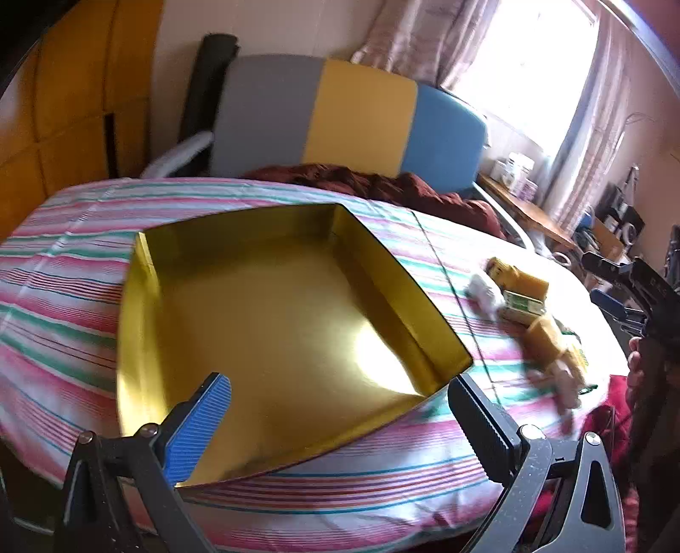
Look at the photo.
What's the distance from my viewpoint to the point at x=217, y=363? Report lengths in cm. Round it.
21 cm
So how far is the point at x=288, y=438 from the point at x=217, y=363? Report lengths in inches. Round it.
4 in
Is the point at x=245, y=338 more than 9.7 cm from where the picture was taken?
yep
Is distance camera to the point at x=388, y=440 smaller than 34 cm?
yep
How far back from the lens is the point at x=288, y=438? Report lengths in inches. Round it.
7 in
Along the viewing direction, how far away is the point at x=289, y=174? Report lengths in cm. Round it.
66 cm
